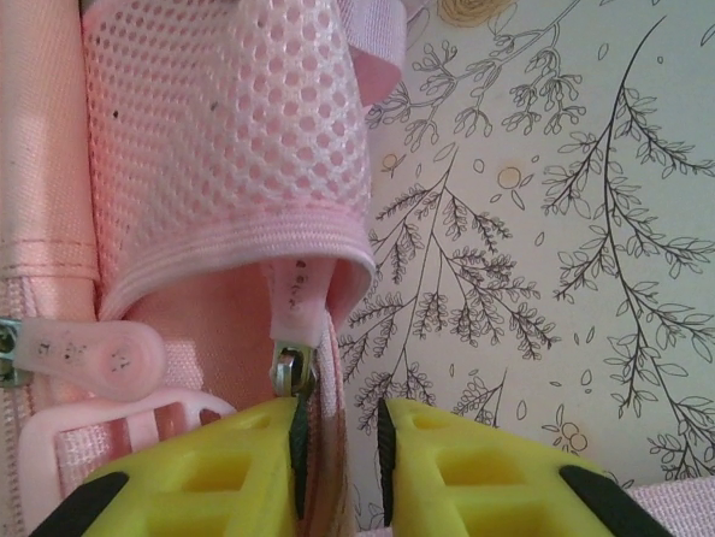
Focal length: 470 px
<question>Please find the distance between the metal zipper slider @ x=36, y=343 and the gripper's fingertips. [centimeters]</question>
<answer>5.9</answer>
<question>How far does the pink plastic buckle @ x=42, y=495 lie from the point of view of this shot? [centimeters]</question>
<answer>8.0</answer>
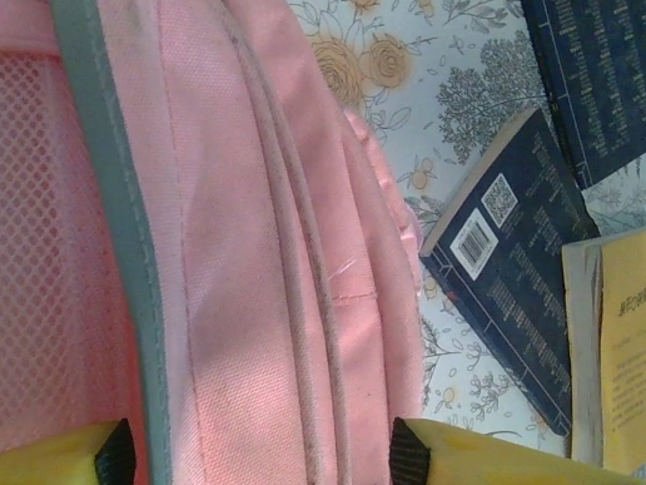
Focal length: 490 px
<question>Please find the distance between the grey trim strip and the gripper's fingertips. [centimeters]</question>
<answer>8.9</answer>
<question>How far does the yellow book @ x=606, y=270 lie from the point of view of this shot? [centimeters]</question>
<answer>31.5</answer>
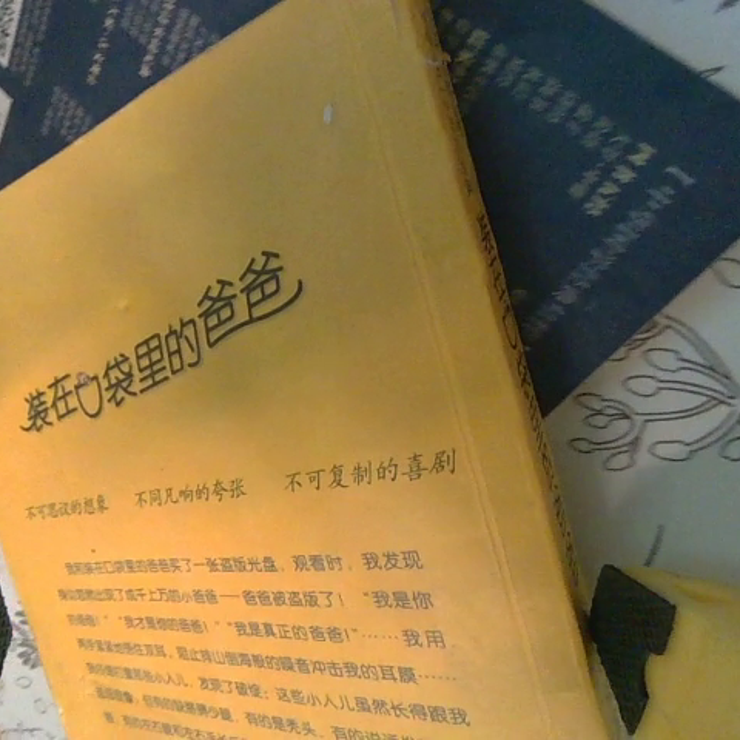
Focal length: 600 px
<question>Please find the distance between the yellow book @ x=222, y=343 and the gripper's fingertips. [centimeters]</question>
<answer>4.6</answer>
